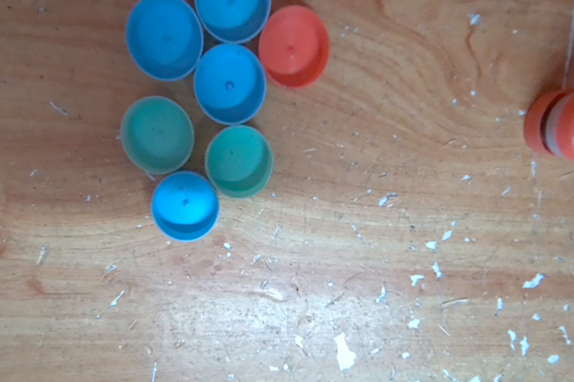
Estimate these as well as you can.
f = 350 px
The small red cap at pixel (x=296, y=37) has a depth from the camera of 13 cm.
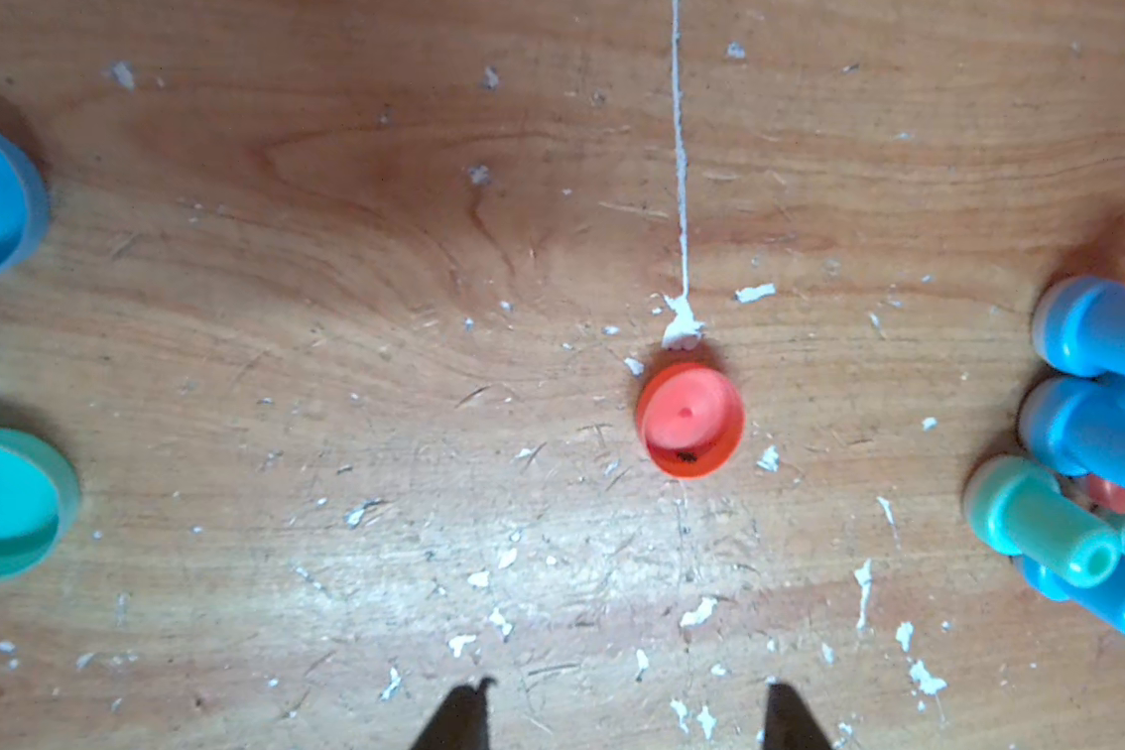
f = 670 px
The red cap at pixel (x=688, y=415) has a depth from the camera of 17 cm.
